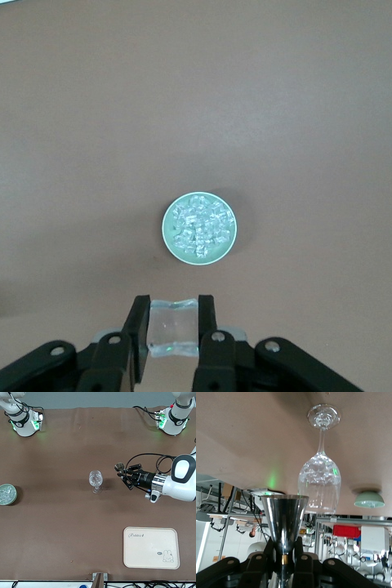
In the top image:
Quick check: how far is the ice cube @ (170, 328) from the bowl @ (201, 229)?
443 mm.
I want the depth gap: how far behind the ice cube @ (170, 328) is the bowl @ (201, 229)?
442 mm.
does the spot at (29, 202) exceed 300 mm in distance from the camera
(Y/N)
Y.
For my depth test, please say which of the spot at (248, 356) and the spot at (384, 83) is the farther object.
The spot at (384, 83).
